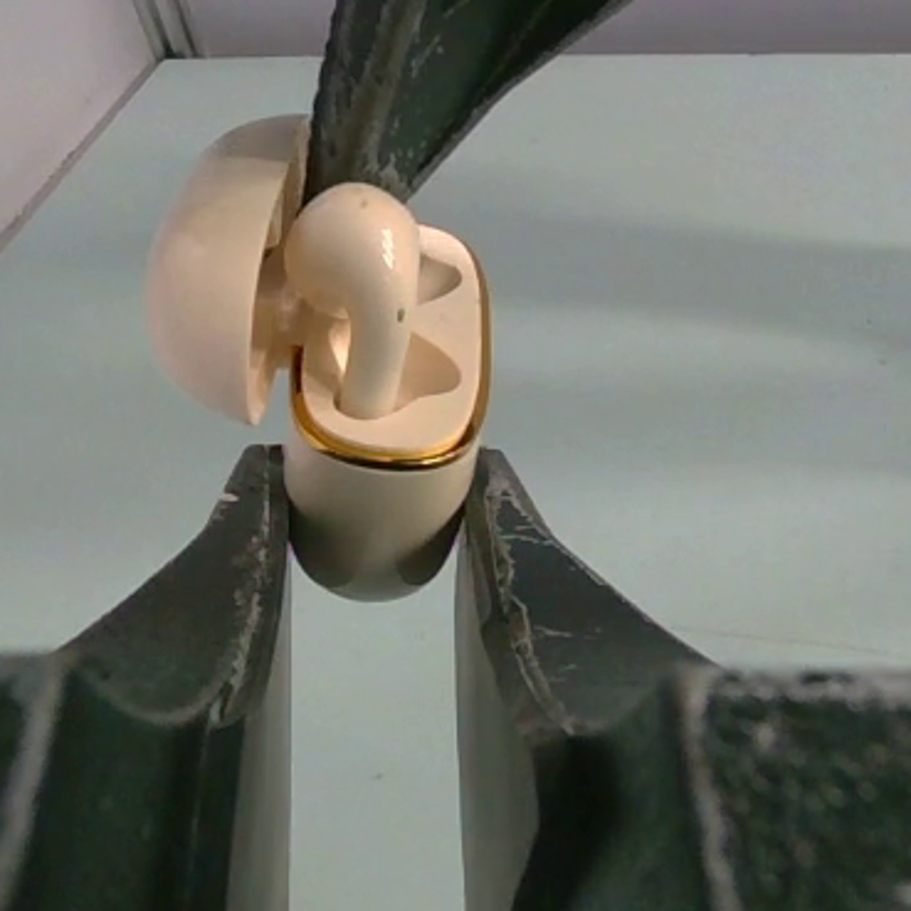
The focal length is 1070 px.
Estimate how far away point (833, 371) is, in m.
0.492
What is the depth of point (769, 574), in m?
0.424
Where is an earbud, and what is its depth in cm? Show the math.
Location: (349, 250)
Edges: (350, 183), (350, 415)
Span in the image = 415 − 183 = 232 px
Real span ≈ 2.5 cm
Distance from the camera = focal length × real span / span in the image = 1070 × 2.5 / 232 = 11.5 cm
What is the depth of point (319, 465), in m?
0.116
